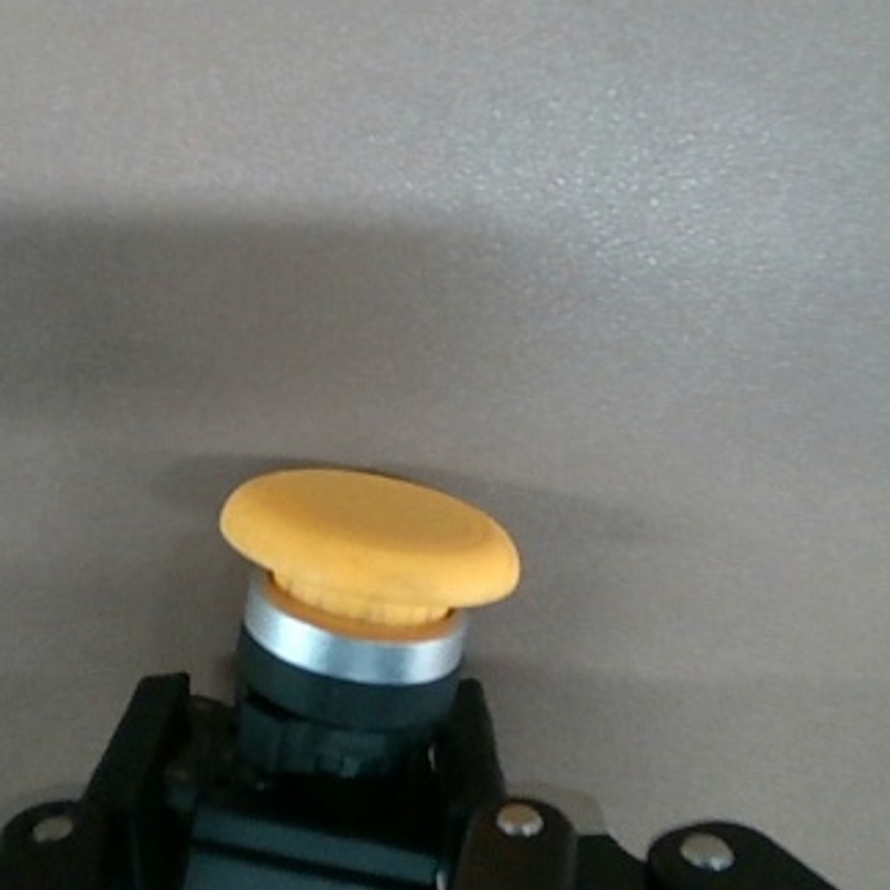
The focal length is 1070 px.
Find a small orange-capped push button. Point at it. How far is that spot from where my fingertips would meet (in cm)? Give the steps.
Where the fingertips would meet: pixel (310, 734), depth ≈ 16.4 cm
Small orange-capped push button: pixel (383, 550), depth ≈ 13.3 cm
Ahead = object depth − fingertip depth = 13.3 − 16.4 = -3.1 cm
Right of the fingertips ≈ 1.1 cm
Down from the fingertips ≈ -3.4 cm
Total distance = √(ahead² + right² + down²) = √((-3.1)² + 1.1² + (-3.4)²) = 4.7 cm
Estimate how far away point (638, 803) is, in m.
0.165
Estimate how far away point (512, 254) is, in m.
0.157
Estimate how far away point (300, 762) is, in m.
0.134
